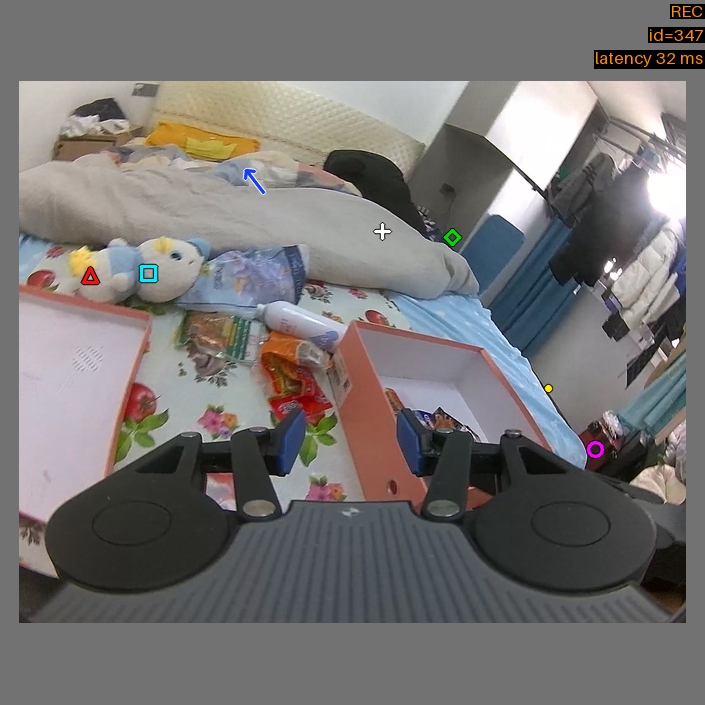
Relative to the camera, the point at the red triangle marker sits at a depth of 35.0 centimetres.
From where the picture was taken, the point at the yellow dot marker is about 223.5 centimetres away.
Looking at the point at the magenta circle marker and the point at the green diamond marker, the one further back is the point at the green diamond marker.
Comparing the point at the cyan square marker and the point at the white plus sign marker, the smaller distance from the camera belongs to the point at the cyan square marker.
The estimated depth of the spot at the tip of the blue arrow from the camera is 90.6 centimetres.
